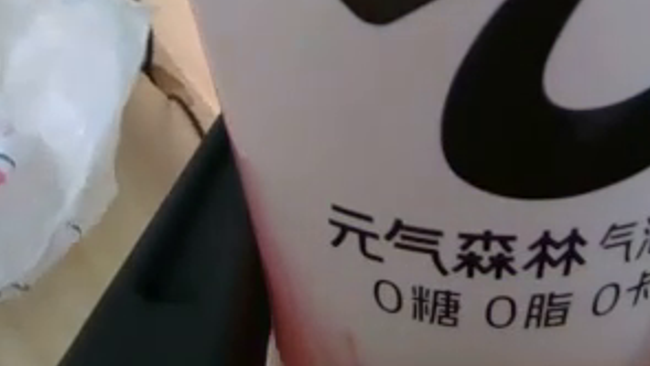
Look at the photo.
What depth does the camera see the spot at pixel (x=355, y=298) at? I need it in mm. Format: JSON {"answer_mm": 80}
Depth-wise, the spot at pixel (x=391, y=329) or the spot at pixel (x=45, y=36): which comes first? Format: JSON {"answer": "spot at pixel (x=391, y=329)"}
What depth would a depth sensor at the camera report for the spot at pixel (x=311, y=133)? I need it in mm. Format: JSON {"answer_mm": 67}
